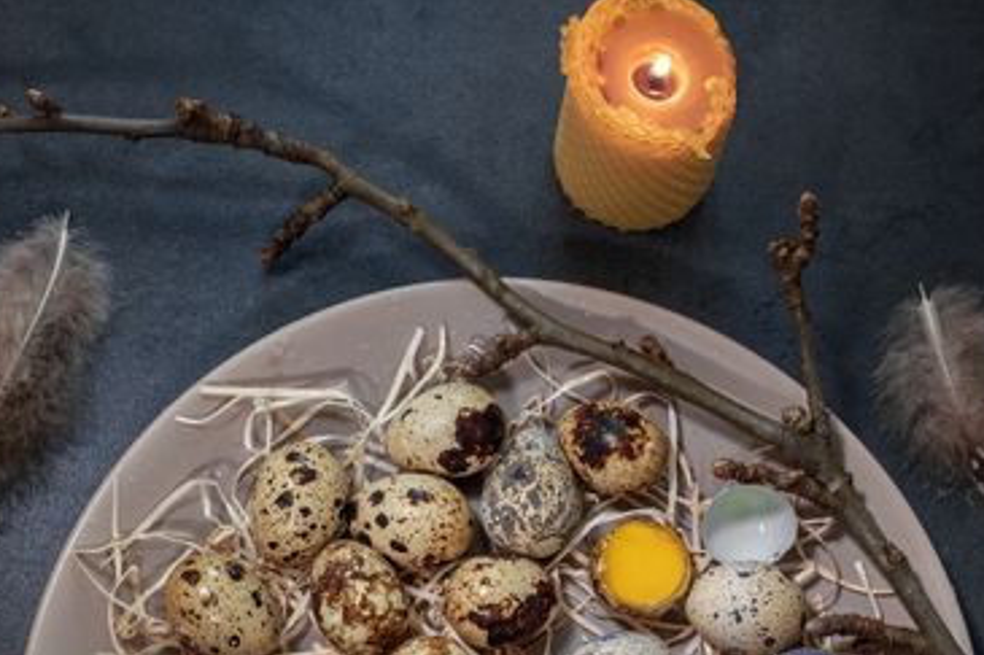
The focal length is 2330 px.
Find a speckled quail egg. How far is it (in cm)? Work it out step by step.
Position in the image: (532, 494)
Edge pixels: (529, 556), (535, 421)
Apparent span = sqrt((535 - 529)^2 + (556 - 421)^2) = 135 px
Real span ≈ 3.2 cm
Distance from the camera = focal length * real span / apparent span = 2330 * 3.2 / 135 = 55.2 cm
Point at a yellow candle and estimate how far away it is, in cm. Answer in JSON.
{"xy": [642, 106], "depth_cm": 58.2}
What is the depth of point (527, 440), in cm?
56.2
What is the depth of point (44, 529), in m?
0.614
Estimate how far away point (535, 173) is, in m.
0.640
